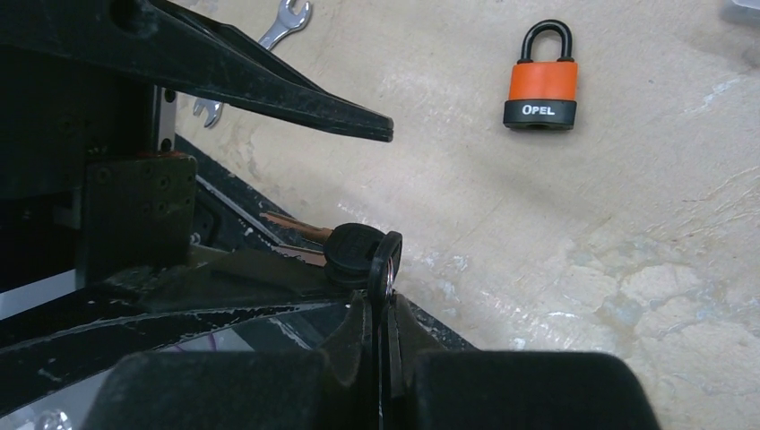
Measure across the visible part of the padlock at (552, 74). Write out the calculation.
Real span: about 4.1 cm
Edge pixels: (511, 73), (576, 75)
Span in the image = sqrt((576 - 511)^2 + (75 - 73)^2) = 65 px
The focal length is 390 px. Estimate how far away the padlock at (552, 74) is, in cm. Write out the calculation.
Distance from the camera = focal length * real span / span in the image = 390 * 4.1 / 65 = 24.6 cm
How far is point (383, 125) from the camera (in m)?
0.131
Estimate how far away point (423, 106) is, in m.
0.314
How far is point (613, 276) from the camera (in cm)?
26.7
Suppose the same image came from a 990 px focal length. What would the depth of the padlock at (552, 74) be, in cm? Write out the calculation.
Distance from the camera = focal length * real span / span in the image = 990 * 4.1 / 65 = 62.4 cm
